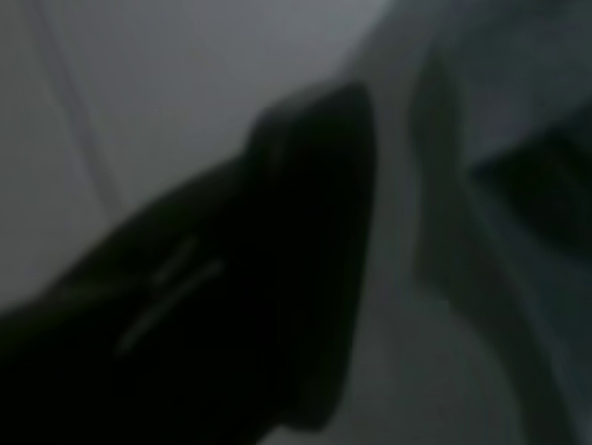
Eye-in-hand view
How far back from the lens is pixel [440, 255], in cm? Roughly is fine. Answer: 18 centimetres
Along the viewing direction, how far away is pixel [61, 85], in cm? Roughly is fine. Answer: 19 centimetres
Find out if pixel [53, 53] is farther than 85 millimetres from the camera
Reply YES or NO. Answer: YES
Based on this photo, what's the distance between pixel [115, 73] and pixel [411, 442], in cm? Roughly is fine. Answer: 10 centimetres
